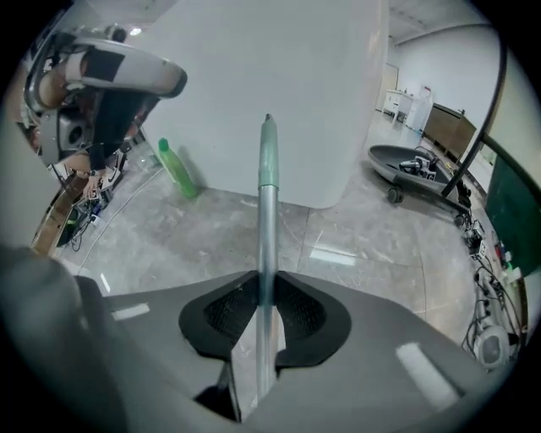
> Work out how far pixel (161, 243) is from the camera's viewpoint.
35.7 cm
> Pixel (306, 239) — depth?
33.7 cm
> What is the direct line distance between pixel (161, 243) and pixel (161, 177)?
50.1 cm
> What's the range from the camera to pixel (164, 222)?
41.1 cm
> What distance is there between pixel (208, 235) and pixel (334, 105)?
44.6 cm
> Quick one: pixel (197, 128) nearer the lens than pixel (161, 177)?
Yes
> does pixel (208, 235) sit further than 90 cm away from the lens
No
